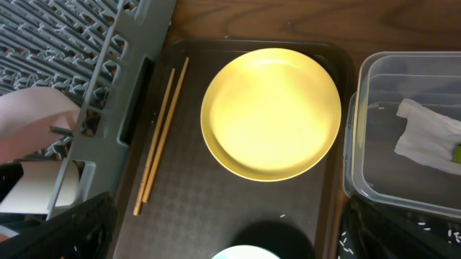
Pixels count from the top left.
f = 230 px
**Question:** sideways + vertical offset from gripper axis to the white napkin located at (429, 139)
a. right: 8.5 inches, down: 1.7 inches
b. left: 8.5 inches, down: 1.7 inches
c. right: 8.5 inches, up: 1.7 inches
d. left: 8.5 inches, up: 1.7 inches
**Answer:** a

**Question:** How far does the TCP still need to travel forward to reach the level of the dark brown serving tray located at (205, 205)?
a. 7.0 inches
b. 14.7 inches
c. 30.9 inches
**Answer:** a

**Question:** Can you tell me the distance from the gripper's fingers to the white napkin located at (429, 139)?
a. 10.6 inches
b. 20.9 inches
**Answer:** a

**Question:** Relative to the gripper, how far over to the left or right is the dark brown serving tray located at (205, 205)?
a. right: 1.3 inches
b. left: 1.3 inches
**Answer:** b

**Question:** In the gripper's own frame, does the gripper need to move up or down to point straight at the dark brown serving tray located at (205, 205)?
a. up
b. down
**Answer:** b

